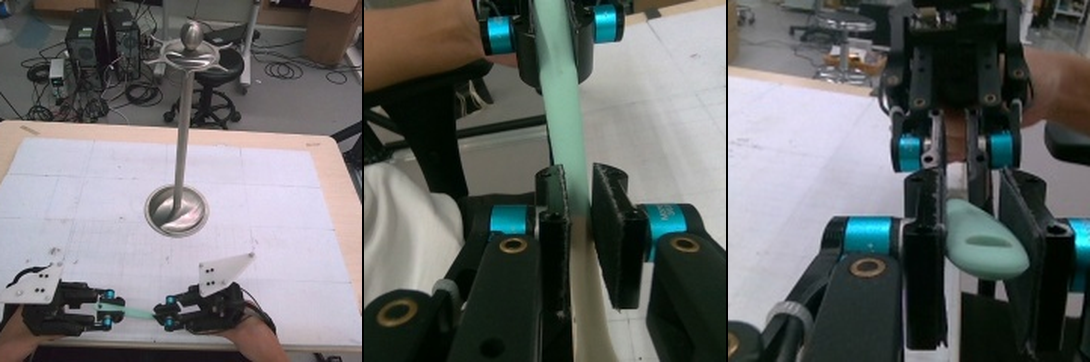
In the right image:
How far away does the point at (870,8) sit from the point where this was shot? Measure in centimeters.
approximately 323.0 centimeters
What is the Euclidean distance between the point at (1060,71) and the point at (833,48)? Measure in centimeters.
approximately 283.3 centimeters
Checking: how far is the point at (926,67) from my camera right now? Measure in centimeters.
approximately 20.1 centimeters
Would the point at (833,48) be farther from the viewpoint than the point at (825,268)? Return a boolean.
true
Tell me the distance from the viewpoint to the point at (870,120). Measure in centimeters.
approximately 47.8 centimeters
